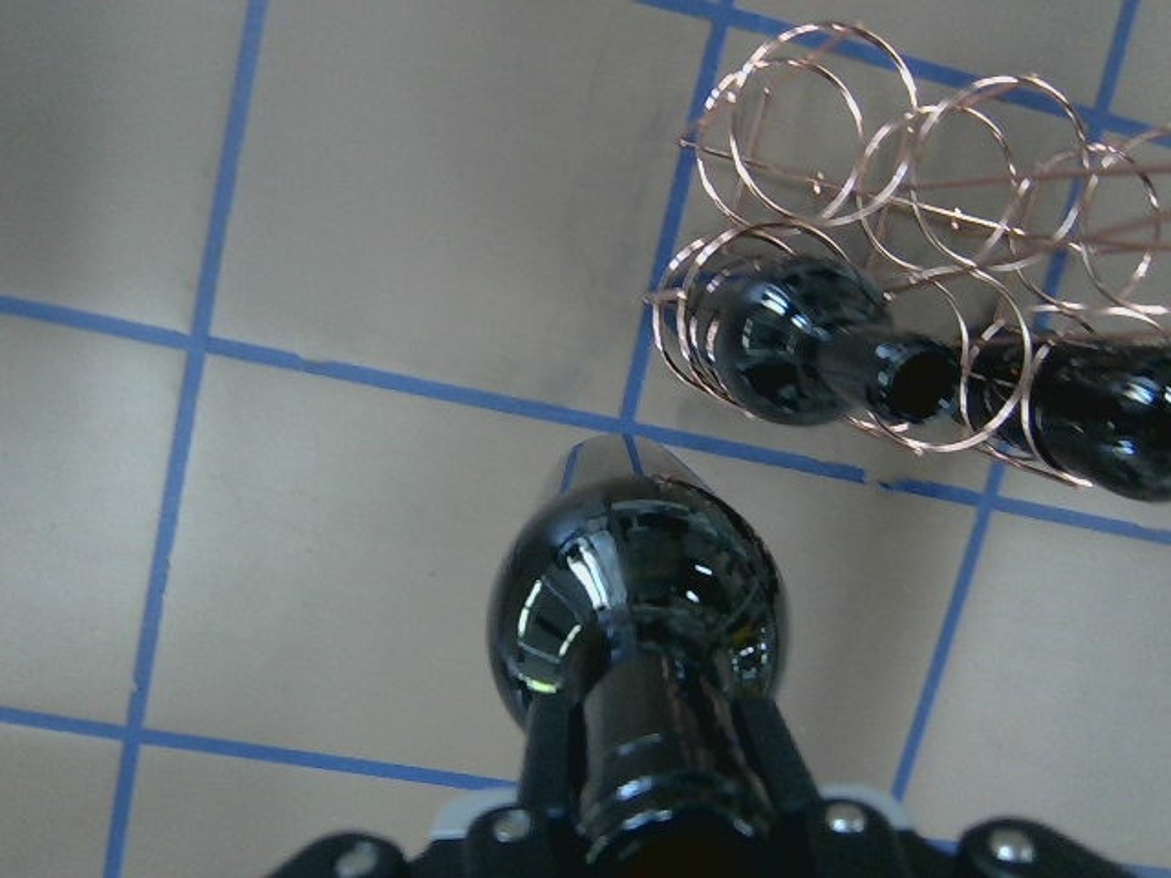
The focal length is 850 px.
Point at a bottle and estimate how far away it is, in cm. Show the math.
Position in the image: (802, 346)
Edges: (825, 258), (825, 421)
Size in the image = 421 - 258 = 163 px
Actual size ~ 6.5 cm
Depth = focal length * actual size / size in the image = 850 * 6.5 / 163 = 33.9 cm
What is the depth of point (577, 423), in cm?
49.9
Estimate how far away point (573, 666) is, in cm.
17.1
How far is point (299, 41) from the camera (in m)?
0.448
